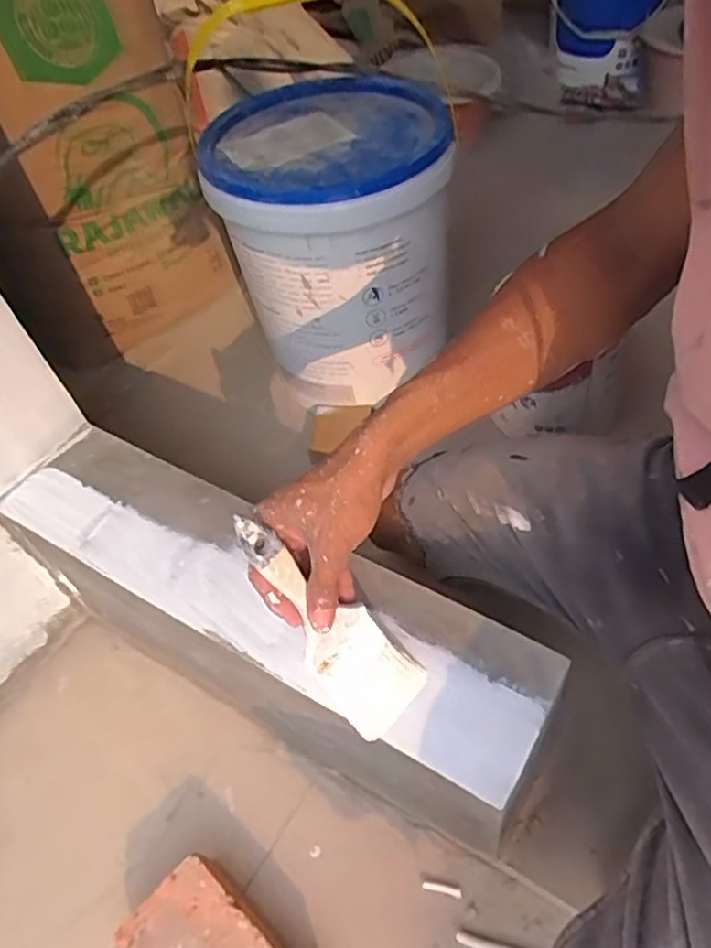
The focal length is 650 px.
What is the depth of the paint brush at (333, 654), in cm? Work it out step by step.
Edges: (233, 522), (409, 706)
Physical span across the view ≈ 18.7 cm
Span in pixels = √((409 - 233)² + (706 - 522)²) = 255 px
Depth = focal length × physical span / span in pixels = 650 × 18.7 / 255 = 47.7 cm
